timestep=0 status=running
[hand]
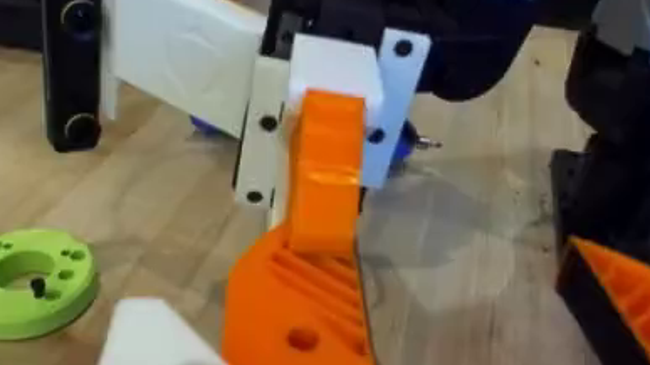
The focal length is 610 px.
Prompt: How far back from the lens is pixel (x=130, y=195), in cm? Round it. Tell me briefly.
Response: Pixel (x=130, y=195) sits 49 cm from the camera.

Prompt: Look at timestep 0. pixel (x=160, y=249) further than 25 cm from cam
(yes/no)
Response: Yes.

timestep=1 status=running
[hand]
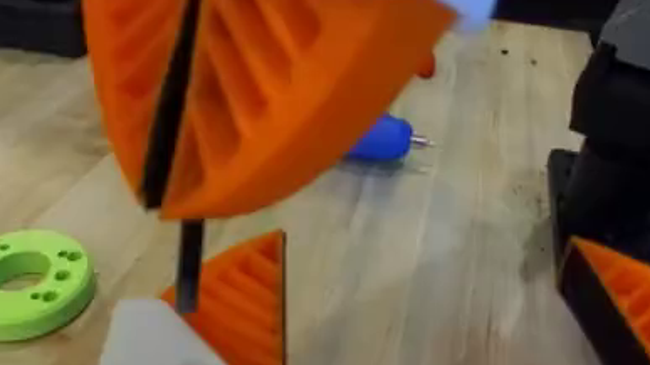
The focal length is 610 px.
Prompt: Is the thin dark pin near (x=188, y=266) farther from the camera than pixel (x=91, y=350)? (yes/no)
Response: No.

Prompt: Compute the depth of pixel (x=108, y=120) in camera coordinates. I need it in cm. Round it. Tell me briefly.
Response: Pixel (x=108, y=120) appears at a camera distance of 15 cm.

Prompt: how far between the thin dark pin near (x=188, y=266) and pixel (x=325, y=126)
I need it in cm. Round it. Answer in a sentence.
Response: The thin dark pin near (x=188, y=266) and pixel (x=325, y=126) sit about 4 cm from each other.

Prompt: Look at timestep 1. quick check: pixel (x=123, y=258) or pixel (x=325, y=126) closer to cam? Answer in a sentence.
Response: Of pixel (x=123, y=258) and pixel (x=325, y=126), the shallower in depth is pixel (x=325, y=126).

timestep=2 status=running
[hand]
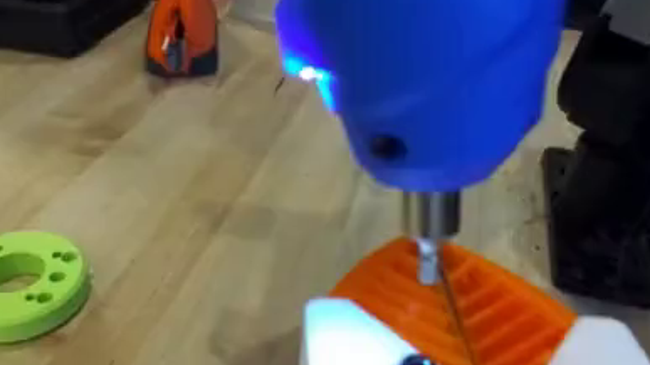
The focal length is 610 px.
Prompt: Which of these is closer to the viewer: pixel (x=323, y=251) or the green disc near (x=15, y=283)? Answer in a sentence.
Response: Of pixel (x=323, y=251) and the green disc near (x=15, y=283), the lower depth value goes to the green disc near (x=15, y=283).

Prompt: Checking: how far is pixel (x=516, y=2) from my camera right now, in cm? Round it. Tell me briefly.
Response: The scene depth at pixel (x=516, y=2) is 9 cm.

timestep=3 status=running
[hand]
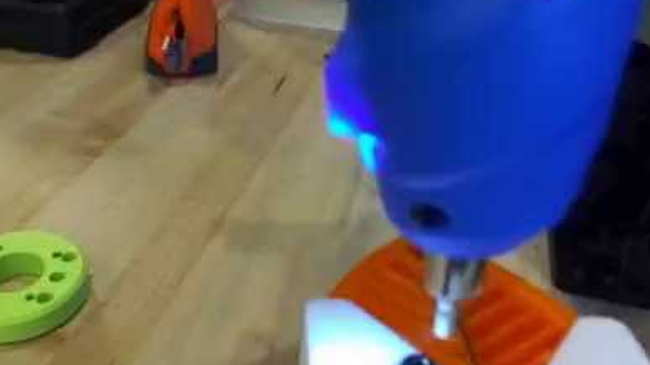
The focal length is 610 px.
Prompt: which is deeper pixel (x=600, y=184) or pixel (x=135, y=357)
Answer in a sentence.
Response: Of the pair pixel (x=600, y=184) and pixel (x=135, y=357), the one farther out is pixel (x=600, y=184).

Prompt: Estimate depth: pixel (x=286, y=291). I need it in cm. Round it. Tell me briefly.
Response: The camera sees pixel (x=286, y=291) at a depth of 41 cm.

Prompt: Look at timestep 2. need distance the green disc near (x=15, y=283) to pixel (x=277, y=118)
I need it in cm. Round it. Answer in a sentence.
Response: A straight line from the green disc near (x=15, y=283) to pixel (x=277, y=118) would be 31 cm long.

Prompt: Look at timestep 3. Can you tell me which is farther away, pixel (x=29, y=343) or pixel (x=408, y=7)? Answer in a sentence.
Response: Of pixel (x=29, y=343) and pixel (x=408, y=7), the one sitting further away is pixel (x=29, y=343).

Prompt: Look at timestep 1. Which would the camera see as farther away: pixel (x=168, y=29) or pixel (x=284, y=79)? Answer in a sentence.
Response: Comparing how far pixel (x=168, y=29) and pixel (x=284, y=79) are from the camera, the farther is pixel (x=168, y=29).

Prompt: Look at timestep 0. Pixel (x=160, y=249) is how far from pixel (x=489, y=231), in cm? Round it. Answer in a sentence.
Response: Taking depth into account, pixel (x=489, y=231) and pixel (x=160, y=249) are 26 cm apart.

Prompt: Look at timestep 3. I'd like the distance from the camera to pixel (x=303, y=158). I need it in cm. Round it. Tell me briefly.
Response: Looking through the camera, pixel (x=303, y=158) is about 56 cm away.

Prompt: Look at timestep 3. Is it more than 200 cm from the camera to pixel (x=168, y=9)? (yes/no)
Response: No.

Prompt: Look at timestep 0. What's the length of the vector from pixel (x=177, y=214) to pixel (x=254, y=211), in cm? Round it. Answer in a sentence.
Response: A straight line from pixel (x=177, y=214) to pixel (x=254, y=211) would be 6 cm long.

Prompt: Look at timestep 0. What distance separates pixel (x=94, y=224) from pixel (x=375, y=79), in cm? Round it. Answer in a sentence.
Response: The vector from pixel (x=94, y=224) to pixel (x=375, y=79) has a length of 31 cm.

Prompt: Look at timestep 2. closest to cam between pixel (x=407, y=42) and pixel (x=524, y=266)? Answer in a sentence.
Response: Pixel (x=407, y=42) and pixel (x=524, y=266) differ in depth, and the closer of them is pixel (x=407, y=42).

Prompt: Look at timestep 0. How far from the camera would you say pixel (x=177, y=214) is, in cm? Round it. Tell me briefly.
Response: The depth of pixel (x=177, y=214) is 47 cm.

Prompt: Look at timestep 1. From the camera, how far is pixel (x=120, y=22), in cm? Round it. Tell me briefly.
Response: The z-distance from the camera to pixel (x=120, y=22) is 15 cm.

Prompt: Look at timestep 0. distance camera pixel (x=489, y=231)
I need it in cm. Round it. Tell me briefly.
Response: Pixel (x=489, y=231) appears at a camera distance of 49 cm.

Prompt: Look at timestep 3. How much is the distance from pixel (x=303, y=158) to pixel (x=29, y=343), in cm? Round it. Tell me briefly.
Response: The distance separating pixel (x=303, y=158) and pixel (x=29, y=343) is roughly 29 cm.

